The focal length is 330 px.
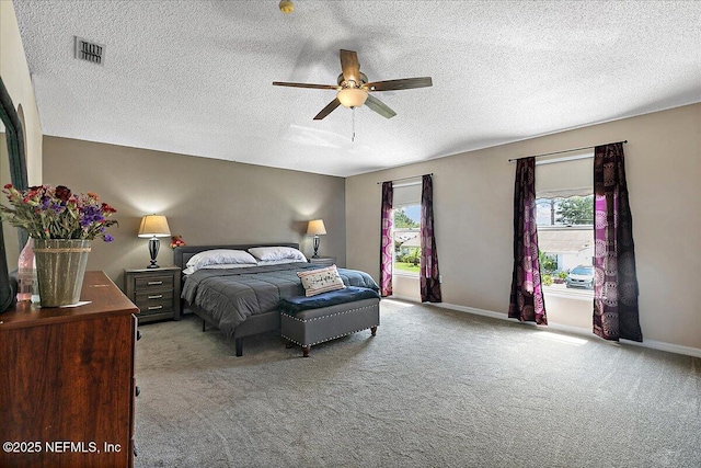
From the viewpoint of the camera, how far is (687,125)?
10.8 ft

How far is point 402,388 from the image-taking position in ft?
8.56

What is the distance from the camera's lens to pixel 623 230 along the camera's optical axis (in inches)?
141

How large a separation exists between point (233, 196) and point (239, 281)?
2.27m

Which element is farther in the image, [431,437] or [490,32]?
[490,32]

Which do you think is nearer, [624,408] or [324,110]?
[624,408]

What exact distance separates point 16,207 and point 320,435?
1876 mm

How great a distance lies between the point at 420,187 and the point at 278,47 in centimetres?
365

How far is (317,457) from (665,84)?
13.8ft

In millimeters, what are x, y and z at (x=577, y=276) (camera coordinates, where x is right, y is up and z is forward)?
(2850, -536, 4113)

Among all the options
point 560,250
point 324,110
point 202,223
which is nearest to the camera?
point 324,110

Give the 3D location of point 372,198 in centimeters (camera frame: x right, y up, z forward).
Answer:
(45, 71, 664)

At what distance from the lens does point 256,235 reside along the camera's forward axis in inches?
233

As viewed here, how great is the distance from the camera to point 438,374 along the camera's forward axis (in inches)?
113

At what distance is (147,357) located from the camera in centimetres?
325

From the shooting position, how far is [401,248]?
631 centimetres

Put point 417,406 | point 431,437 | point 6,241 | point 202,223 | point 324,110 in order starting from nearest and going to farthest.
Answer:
point 6,241 < point 431,437 < point 417,406 < point 324,110 < point 202,223

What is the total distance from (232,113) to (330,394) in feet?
10.5

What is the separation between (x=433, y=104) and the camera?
3.71 m

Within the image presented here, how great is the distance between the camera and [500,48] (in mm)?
2682

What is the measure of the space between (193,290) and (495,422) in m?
3.62

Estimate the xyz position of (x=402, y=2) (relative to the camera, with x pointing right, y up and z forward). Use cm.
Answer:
(35, 156, 222)

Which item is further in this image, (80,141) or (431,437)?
(80,141)
